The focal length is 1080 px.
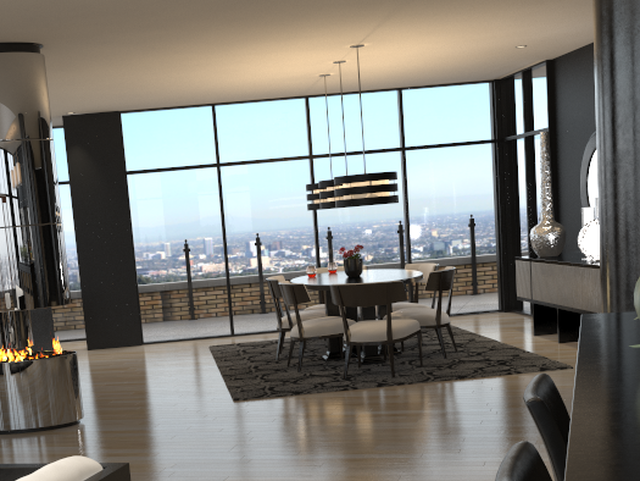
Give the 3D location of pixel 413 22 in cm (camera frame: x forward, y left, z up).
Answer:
(851, -69, 161)

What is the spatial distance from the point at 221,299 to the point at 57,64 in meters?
4.79

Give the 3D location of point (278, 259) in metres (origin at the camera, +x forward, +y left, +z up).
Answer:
(13.03, 0.50, -0.23)

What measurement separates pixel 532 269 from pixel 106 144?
5.08m

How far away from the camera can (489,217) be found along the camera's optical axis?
13.4 metres

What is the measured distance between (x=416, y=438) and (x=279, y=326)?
4038mm

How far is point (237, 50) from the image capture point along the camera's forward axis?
900 cm

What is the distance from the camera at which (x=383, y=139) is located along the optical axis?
13.2 meters

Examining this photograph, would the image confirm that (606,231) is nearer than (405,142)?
Yes

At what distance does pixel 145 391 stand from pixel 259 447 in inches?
111

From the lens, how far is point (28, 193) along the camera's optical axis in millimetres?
7582

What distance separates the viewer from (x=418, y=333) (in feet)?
30.3

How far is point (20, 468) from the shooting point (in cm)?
306

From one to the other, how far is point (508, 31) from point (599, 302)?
237 centimetres

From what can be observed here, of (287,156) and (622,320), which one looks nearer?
(622,320)

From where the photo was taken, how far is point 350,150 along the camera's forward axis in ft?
43.0

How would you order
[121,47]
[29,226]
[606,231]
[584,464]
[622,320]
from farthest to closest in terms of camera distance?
[121,47], [29,226], [606,231], [622,320], [584,464]

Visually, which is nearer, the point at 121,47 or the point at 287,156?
the point at 121,47

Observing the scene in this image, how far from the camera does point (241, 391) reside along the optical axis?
8697 millimetres

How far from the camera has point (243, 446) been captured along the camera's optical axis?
21.8 feet

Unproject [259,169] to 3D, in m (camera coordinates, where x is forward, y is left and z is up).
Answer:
(12.98, 0.73, 0.83)

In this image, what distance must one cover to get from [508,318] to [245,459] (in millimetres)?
6938

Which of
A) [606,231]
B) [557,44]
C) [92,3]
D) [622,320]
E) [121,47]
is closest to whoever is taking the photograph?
[622,320]
